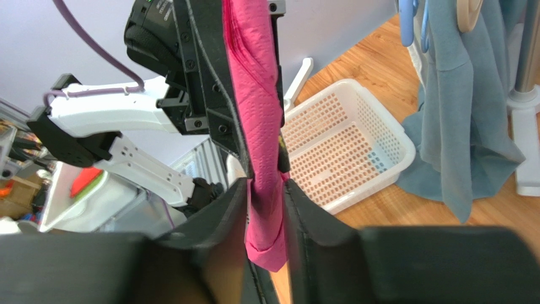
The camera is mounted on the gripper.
Identify the one nearer the gripper fingertips: the teal cloth at (452, 163) or the pink napkin at (246, 17).
=> The pink napkin
